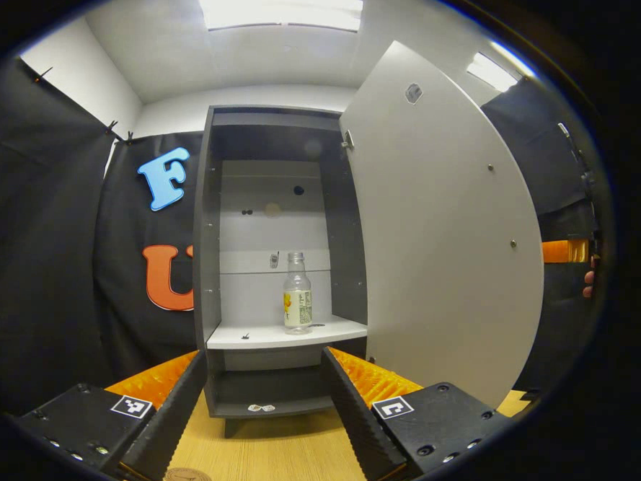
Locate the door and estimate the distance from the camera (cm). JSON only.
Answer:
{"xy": [447, 226], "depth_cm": 27.0}

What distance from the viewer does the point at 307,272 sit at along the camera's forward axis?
27.32 inches

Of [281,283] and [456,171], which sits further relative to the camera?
[281,283]

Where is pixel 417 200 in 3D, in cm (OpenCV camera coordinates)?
(14.9, -6.9, 32.6)

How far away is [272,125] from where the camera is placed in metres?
0.504

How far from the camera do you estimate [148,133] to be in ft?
4.133

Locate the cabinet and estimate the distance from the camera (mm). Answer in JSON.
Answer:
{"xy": [204, 277], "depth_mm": 387}

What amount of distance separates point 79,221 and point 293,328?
0.927m

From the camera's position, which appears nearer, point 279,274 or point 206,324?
point 206,324

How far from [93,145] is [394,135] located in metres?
1.165

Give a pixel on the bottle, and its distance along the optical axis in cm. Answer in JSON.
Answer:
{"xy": [297, 294], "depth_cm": 46.8}

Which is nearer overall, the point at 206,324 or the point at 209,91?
the point at 206,324

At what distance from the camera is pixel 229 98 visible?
1.480 m

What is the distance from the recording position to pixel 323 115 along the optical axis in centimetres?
55.1

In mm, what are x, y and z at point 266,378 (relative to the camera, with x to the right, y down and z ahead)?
(-131, 445, 534)

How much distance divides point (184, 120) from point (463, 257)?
6.455 feet

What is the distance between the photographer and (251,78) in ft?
4.908

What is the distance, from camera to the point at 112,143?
686 mm

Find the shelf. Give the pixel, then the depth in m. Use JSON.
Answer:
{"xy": [259, 336], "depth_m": 0.420}

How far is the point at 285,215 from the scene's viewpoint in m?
0.714

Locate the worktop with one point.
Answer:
(281, 458)

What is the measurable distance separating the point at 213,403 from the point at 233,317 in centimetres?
32.0

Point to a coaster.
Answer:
[188, 479]
